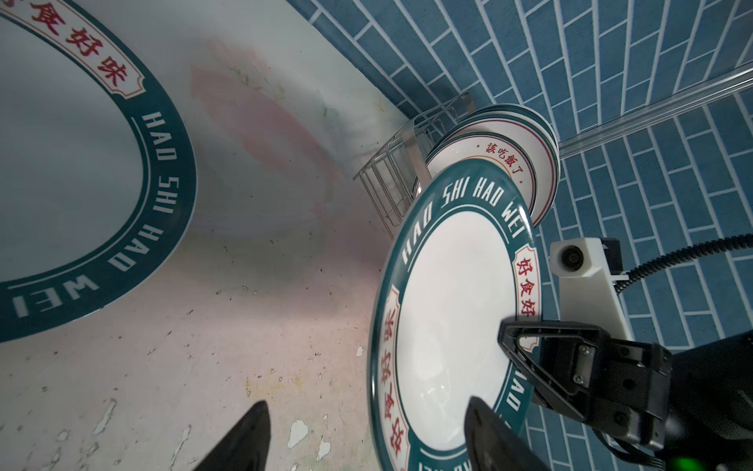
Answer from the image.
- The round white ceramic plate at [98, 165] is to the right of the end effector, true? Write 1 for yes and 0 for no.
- 0
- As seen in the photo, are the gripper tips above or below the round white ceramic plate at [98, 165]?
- The gripper tips appear below the round white ceramic plate at [98, 165] in the photo.
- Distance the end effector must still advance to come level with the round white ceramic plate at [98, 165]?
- Looking down the gripper's axis, the fingertips are behind the round white ceramic plate at [98, 165] by 10.6 centimetres.
